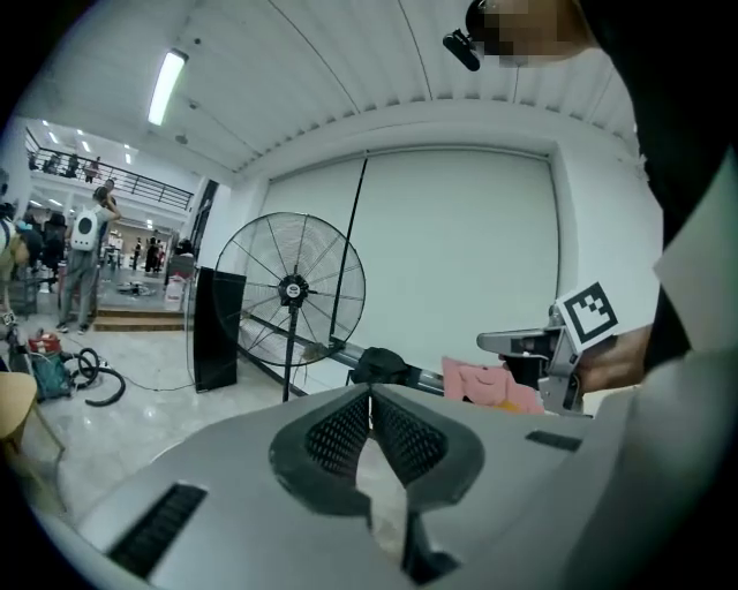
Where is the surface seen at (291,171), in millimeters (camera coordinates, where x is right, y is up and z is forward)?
(-1157, 1875, 2206)

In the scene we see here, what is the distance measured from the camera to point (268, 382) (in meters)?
1.645

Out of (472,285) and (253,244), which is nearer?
(253,244)

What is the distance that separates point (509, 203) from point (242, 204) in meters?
3.610

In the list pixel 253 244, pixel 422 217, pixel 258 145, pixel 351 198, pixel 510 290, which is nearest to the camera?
pixel 253 244

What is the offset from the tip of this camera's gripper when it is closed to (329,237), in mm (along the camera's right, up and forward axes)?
(-203, 342, 751)

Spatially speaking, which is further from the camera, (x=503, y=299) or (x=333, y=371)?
(x=333, y=371)

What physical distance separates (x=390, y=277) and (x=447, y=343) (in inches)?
27.63

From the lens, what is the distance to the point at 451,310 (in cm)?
121.9

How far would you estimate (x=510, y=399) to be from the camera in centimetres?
78.5

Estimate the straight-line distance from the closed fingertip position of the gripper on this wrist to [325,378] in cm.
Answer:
153.3

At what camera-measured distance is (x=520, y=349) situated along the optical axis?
0.199 m

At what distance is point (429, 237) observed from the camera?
4.359 ft

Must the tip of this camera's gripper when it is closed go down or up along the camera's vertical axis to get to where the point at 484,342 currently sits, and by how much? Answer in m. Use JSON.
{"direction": "down", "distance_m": 0.026}

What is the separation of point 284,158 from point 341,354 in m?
2.734

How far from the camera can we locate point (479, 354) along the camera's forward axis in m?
1.104

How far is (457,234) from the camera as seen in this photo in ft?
4.046

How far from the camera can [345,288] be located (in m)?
0.885

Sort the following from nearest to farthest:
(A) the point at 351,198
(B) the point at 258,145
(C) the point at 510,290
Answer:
(C) the point at 510,290, (A) the point at 351,198, (B) the point at 258,145

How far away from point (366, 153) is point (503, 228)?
5.247ft

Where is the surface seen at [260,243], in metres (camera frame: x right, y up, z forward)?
(-0.530, 0.249, 0.767)

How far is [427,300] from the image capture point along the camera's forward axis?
130.4cm

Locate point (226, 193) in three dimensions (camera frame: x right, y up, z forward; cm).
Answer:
(-315.7, 227.5, 295.2)

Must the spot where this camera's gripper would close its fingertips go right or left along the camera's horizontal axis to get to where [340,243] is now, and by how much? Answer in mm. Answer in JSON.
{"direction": "left", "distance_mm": 145}

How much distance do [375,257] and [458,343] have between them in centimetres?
98.3

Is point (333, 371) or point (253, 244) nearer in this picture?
point (253, 244)

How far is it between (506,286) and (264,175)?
3566 mm
